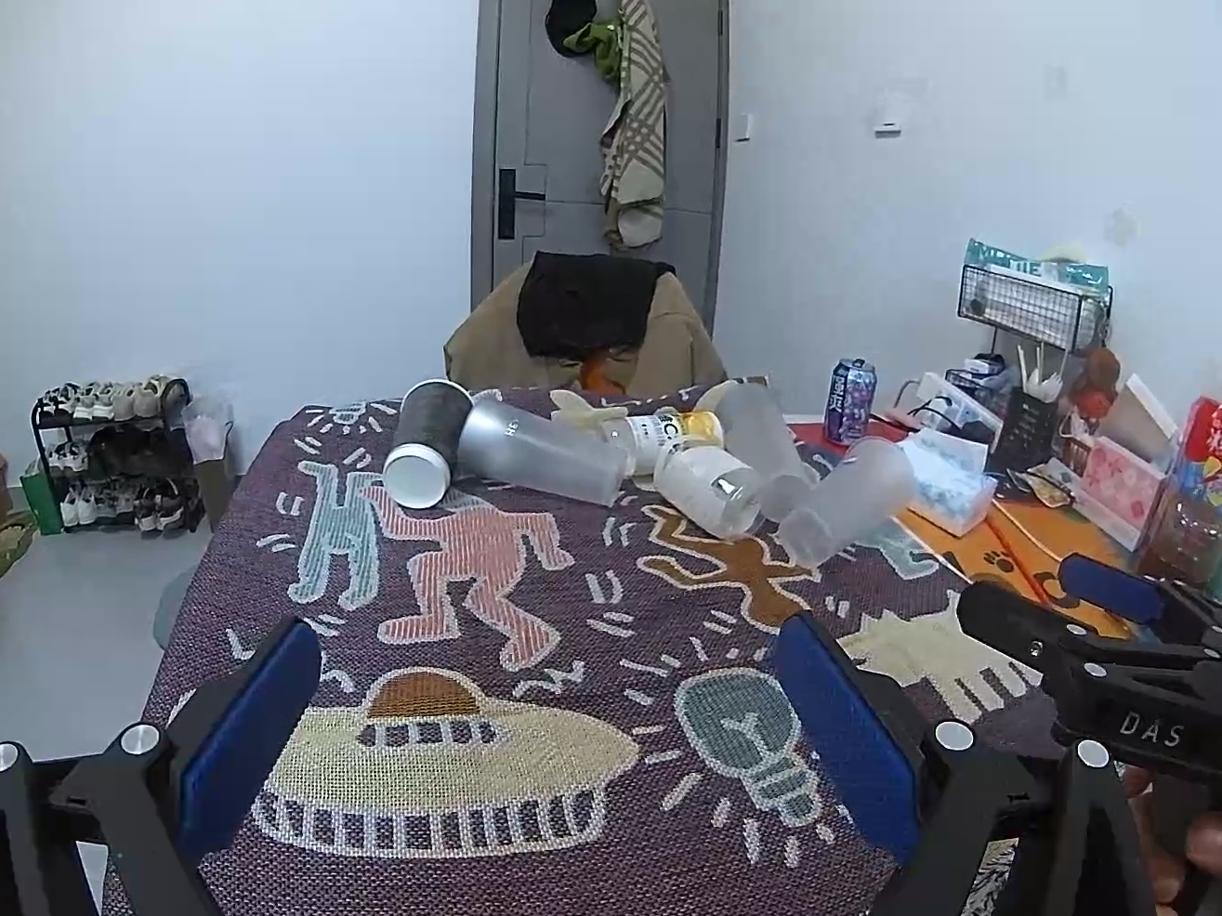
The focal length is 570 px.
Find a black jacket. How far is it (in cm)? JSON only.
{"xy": [589, 320], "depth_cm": 117.6}
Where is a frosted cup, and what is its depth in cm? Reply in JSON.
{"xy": [543, 461], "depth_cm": 54.7}
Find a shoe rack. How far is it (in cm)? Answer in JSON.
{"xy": [115, 459], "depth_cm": 157.0}
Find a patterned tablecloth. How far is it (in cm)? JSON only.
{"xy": [510, 886], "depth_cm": 21.5}
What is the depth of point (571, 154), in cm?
171.5
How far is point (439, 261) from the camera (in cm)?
179.3
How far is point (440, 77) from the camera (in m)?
1.52
